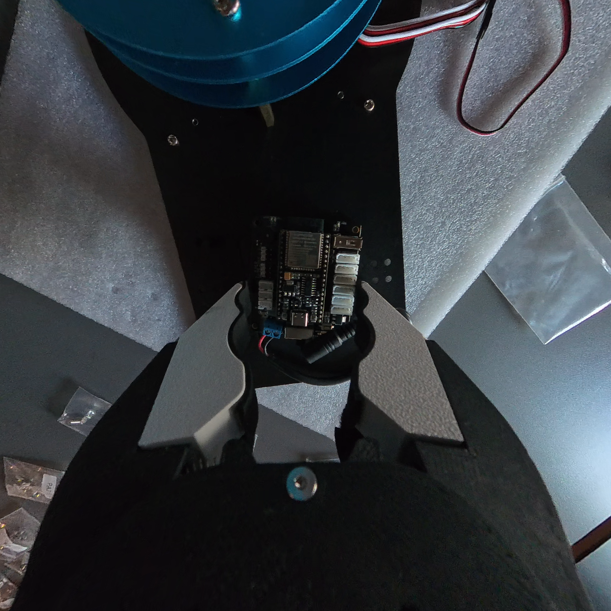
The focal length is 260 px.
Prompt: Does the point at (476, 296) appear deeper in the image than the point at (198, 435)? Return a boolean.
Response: True

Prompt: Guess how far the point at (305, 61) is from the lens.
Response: 9.0cm.

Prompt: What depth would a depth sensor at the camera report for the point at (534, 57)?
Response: 12.7cm.

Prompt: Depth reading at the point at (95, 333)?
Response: 17.8cm.

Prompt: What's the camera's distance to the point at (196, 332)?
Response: 9.6cm.

